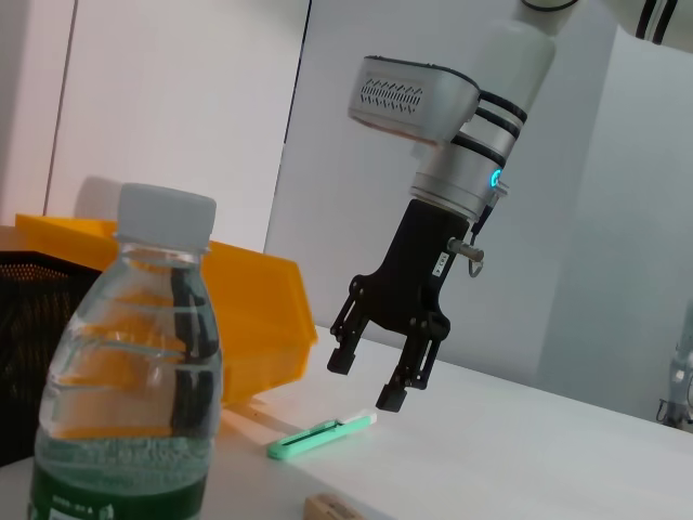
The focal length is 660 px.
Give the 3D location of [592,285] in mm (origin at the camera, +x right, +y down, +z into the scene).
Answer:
(927, 84, 2425)

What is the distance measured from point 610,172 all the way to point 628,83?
12.37 inches

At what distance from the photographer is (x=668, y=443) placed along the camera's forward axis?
68.5 cm

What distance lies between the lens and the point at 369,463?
481mm

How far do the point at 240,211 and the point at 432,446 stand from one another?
433 mm

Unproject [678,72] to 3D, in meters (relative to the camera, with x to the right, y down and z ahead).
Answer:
(1.171, -0.658, 2.296)

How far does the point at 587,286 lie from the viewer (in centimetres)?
243.0

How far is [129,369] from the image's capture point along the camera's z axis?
8.28 inches

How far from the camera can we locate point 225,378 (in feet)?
1.486

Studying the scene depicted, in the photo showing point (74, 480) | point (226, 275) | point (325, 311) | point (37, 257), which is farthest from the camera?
point (325, 311)

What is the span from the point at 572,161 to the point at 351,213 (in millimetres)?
286

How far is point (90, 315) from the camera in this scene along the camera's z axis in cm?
21.5

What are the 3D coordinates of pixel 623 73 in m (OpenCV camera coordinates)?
(1.003, -0.670, 2.351)

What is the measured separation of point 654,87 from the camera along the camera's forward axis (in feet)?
7.621

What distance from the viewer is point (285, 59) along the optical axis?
0.868 metres

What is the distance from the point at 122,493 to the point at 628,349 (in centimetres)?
247.5

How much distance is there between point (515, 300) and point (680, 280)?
1.791m

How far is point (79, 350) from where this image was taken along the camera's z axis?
0.697 feet

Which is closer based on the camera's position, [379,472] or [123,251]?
[123,251]

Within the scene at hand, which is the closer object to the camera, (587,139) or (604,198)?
(587,139)

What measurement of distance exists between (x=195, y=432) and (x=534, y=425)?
1.662ft

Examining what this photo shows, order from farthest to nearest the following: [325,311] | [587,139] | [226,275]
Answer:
[325,311] → [587,139] → [226,275]

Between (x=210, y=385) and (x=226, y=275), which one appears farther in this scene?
(x=226, y=275)
